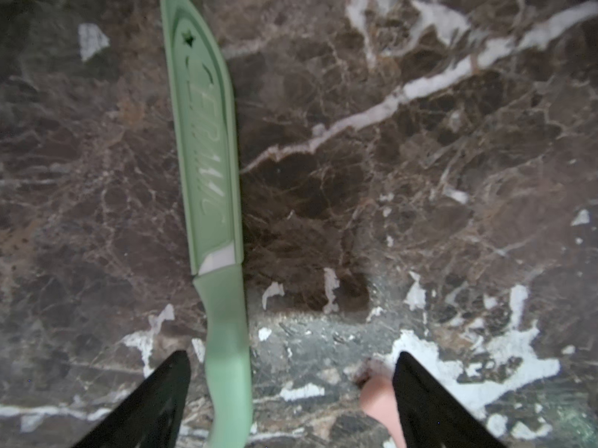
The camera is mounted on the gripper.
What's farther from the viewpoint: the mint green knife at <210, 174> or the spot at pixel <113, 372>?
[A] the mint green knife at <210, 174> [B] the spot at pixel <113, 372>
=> B
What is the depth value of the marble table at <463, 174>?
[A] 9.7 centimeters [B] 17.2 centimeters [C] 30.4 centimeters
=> A
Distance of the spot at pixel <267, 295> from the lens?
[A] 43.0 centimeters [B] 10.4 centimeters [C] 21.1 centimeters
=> B
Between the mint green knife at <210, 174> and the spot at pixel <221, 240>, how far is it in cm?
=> 2.2 centimeters
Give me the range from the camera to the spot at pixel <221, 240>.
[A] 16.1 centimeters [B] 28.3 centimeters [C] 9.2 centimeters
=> C
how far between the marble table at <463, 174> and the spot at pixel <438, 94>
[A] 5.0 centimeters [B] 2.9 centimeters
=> B
